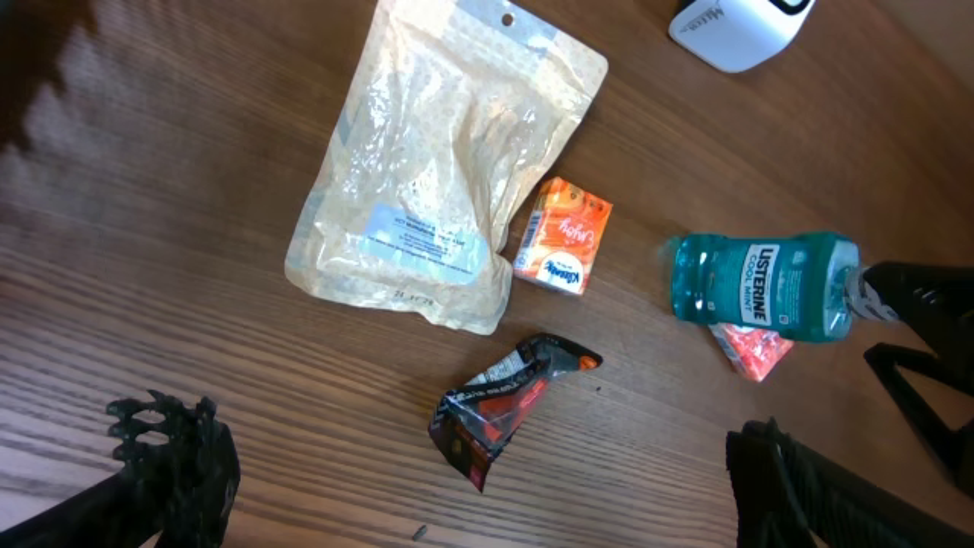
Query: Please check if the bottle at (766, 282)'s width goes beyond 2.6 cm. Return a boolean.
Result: true
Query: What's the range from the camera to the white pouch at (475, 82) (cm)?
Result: In camera coordinates, the white pouch at (475, 82) has a depth of 32 cm.
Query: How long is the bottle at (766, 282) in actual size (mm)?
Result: The true length of the bottle at (766, 282), not its pixel size, is 124 mm.
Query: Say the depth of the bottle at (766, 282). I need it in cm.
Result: The camera sees the bottle at (766, 282) at a depth of 35 cm.
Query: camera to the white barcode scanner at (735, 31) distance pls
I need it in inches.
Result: From where the picture was taken, the white barcode scanner at (735, 31) is about 15 in away.
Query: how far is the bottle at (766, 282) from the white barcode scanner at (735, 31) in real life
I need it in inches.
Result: Straight-line distance, the white barcode scanner at (735, 31) to the bottle at (766, 282): 8 in.
